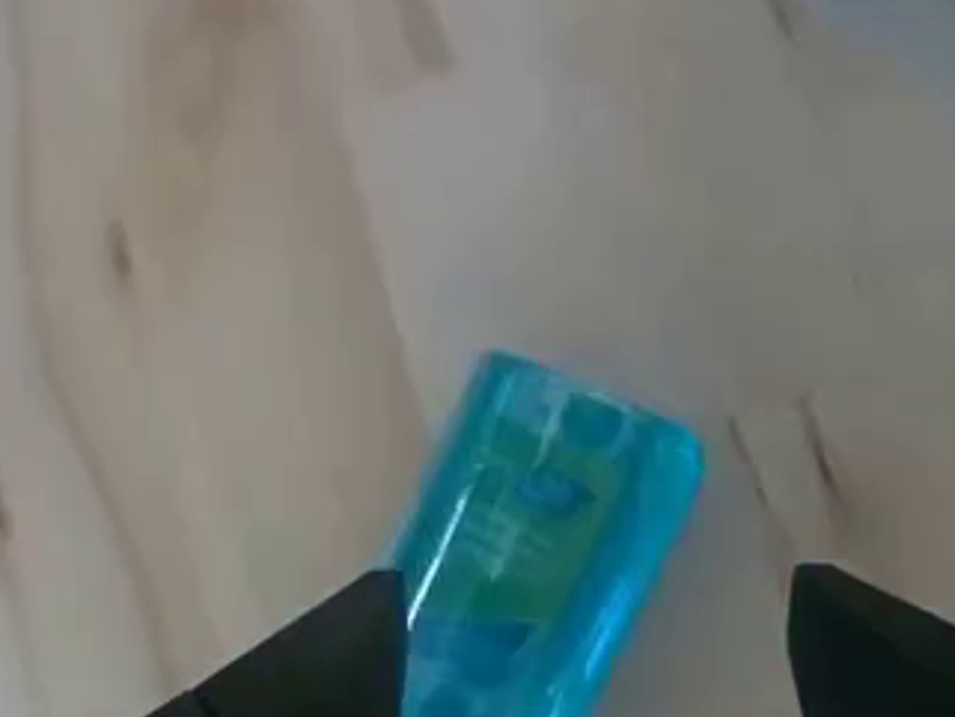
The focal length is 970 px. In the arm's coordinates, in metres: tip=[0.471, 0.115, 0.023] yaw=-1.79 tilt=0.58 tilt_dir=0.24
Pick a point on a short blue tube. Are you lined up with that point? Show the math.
Short blue tube: pixel (531, 578)
Where the gripper would land: (634, 604)
Error right in the picture: about -0.013 m
Error up in the picture: about 0.003 m
Picture right, in the arm's axes = (cos(yaw), sin(yaw)) = (cos(-1.79), sin(-1.79)) = (-0.217, -0.976)
Picture up, in the arm's axes = (-sin(yaw), cos(yaw)) = (0.976, -0.217)
Move = error right * picture right + error up * picture up = -0.013 * (-0.217, -0.976) + 0.003 * (0.976, -0.217) = (0.006, 0.012) m
New position = tip + move = (0.471, 0.115) + (0.006, 0.012) = (0.477, 0.127) m
Distance to move = sqrt(0.006^2 + 0.012^2) = 0.013 m
Lined up (within 0.02 m)? 0.013 < 0.02, so yes
